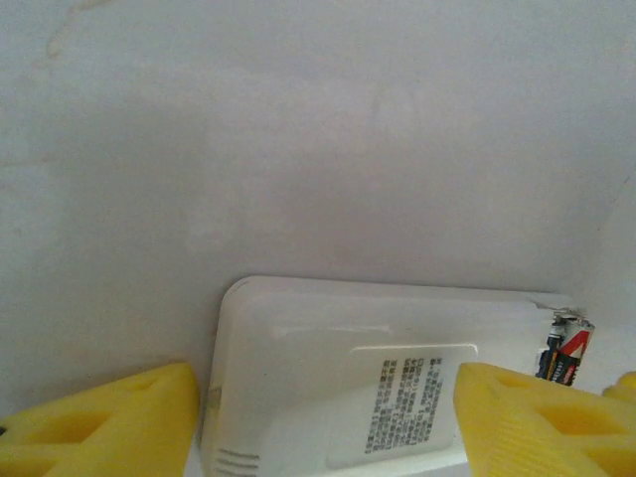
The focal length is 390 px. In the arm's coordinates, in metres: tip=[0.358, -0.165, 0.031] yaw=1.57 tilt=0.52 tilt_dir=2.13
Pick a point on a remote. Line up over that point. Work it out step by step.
Remote: at (328, 359)
Spot straight below the gripper: (325, 383)
Error right in the picture ≈ -0.001 m
Error up in the picture ≈ 0.009 m
Picture right, in the arm's axes = (cos(yaw), sin(yaw)) = (cos(1.57), sin(1.57)) = (0.001, 1.000)
Picture up, in the arm's axes = (-sin(yaw), cos(yaw)) = (-1.000, 0.001)
Move = error right × picture right + error up × picture up = -0.001 × (0.001, 1.000) + 0.009 × (-1.000, 0.001) = (-0.009, -0.001) m
Target = tip + move = (0.358, -0.165) + (-0.009, -0.001) = (0.349, -0.166) m
Length of the move = √((-0.009)² + (-0.001)²) = 0.009 m
Lined up before the move (within 0.02 m)? 0.009 < 0.02, so yes
